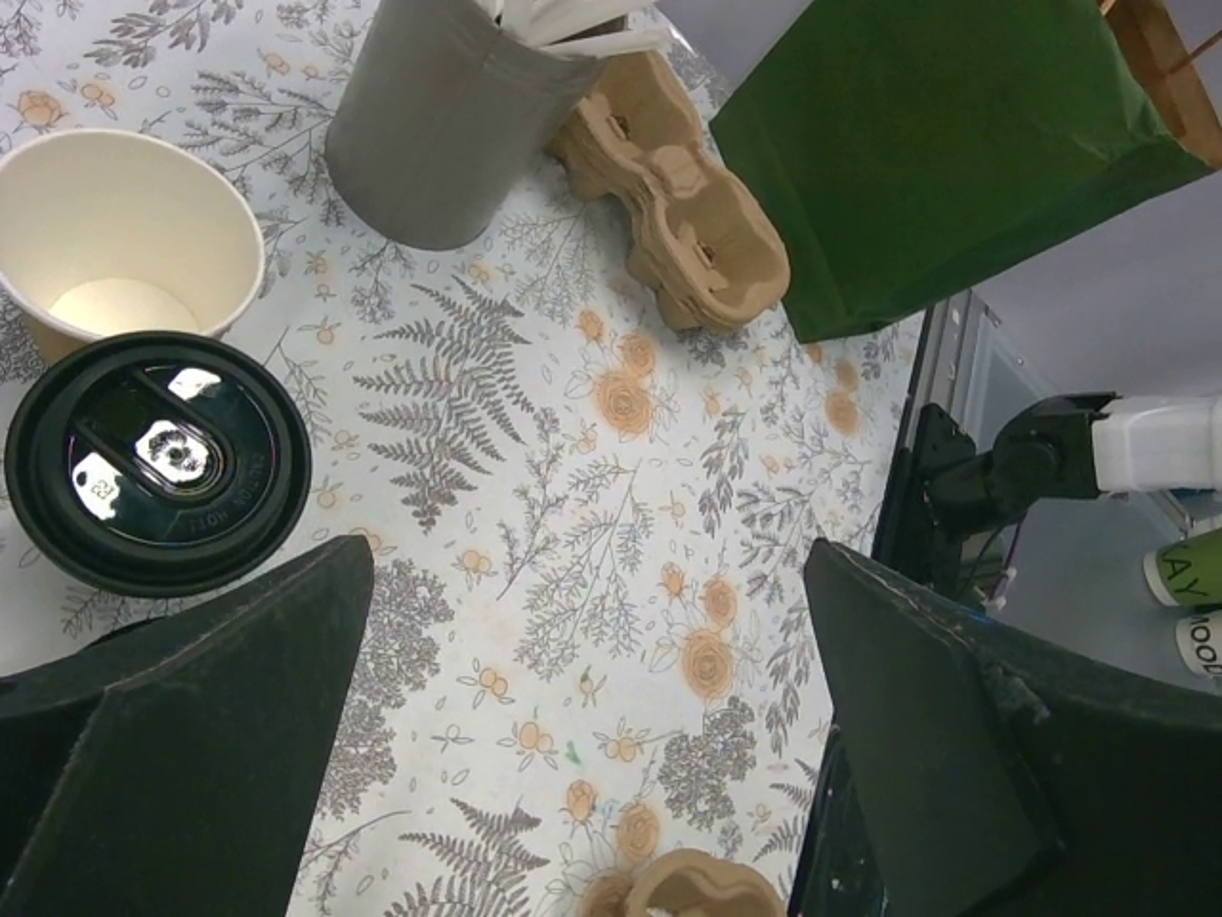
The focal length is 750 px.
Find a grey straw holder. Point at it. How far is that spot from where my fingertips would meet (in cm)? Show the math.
Where the fingertips would meet: pixel (589, 556), depth ≈ 14.9 cm
Grey straw holder: pixel (447, 113), depth ≈ 34.9 cm
Ahead = object depth − fingertip depth = 34.9 − 14.9 = 20.0 cm
Right of the fingertips ≈ -6.8 cm
Down from the fingertips ≈ -18.3 cm
Distance = √(ahead² + right² + down²) = √(20.0² + (-6.8)² + (-18.3)²) = 27.9 cm
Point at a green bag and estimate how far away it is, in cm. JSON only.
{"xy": [923, 144], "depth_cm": 49.9}
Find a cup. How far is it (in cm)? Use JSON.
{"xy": [125, 234], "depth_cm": 30.8}
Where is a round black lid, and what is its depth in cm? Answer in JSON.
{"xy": [159, 449], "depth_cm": 23.5}
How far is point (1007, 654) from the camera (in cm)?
8.7
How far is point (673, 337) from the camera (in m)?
0.530
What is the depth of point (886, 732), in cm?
11.0
